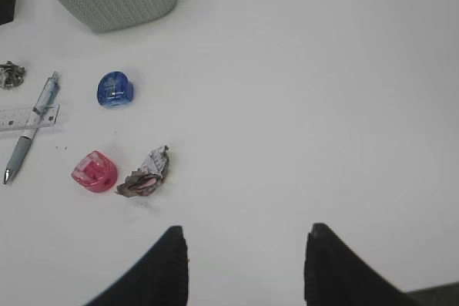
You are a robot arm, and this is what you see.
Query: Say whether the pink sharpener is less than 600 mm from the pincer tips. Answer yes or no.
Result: Yes.
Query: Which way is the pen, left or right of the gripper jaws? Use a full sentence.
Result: In the photo, the pen is found to the left of the gripper.
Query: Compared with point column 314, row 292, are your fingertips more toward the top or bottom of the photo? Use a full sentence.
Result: The fingertips are closer to the top edge than point column 314, row 292.
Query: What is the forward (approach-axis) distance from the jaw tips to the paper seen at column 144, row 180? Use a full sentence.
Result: The axial distance from the jaws to the paper seen at column 144, row 180 is 221 mm.
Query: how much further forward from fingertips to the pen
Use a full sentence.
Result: The gripper's remaining advance to be level with the pen is 353 mm.
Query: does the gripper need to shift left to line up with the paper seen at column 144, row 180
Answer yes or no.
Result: Yes.
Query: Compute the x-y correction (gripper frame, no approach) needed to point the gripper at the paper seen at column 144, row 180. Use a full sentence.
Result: To line the gripper up with the paper seen at column 144, row 180 in its own frame, it should move 91 mm left and 97 mm down.
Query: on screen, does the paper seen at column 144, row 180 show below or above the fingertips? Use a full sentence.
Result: The paper seen at column 144, row 180 appears above the fingertips in the picture.
